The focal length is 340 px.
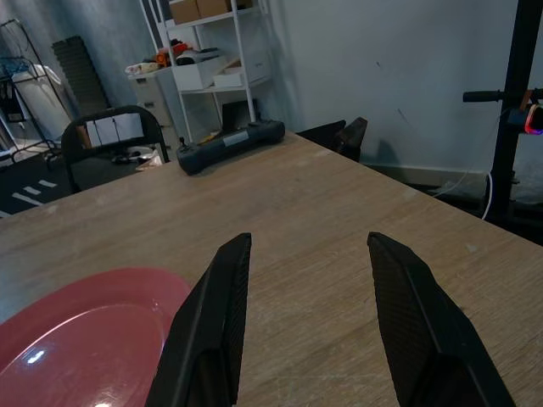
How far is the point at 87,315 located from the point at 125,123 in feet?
3.90

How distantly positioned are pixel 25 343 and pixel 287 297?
0.23m

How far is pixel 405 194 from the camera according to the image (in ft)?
1.28

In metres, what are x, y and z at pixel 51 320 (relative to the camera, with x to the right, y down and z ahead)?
(-0.202, 0.113, 0.311)

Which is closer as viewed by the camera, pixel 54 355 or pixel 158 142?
pixel 54 355

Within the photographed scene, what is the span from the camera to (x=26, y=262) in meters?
0.44

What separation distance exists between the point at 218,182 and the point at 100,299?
259mm

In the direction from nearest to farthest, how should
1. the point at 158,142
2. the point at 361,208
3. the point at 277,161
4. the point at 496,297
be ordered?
the point at 496,297
the point at 361,208
the point at 277,161
the point at 158,142

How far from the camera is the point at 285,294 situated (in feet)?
0.95

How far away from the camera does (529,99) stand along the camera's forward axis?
3.057 feet

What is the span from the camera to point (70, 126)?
1.35 metres

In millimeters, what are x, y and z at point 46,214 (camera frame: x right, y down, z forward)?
(-380, 31, 575)

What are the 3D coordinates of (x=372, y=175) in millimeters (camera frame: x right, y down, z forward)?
(130, -27, 452)

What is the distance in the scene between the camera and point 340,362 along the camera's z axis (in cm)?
22.4

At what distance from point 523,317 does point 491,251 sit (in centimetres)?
6.9

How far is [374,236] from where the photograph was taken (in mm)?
104

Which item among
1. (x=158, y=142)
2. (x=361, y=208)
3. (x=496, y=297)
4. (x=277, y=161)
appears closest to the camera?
(x=496, y=297)

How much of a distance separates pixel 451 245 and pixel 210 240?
0.803ft

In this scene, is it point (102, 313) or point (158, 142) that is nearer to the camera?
point (102, 313)

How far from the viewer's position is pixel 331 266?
12.17 inches

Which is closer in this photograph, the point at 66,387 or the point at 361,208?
the point at 66,387

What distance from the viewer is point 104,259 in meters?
0.41

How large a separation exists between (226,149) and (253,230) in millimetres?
254
